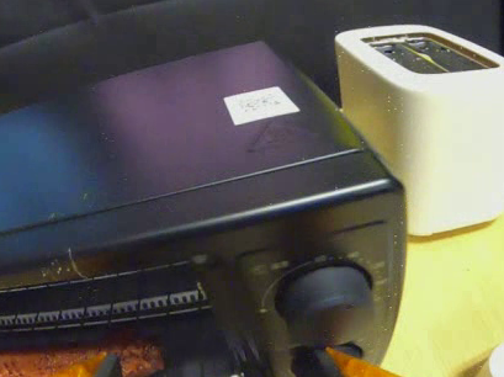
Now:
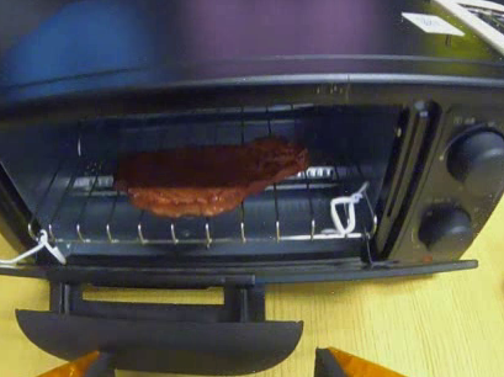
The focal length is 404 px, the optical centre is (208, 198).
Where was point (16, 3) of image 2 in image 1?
out of view
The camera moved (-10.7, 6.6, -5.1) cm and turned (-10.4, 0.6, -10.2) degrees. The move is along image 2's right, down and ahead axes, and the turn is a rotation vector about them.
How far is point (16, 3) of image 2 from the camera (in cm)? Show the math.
In image 1: out of view, so can't triangulate
Depth by eye ~ 63.7 cm
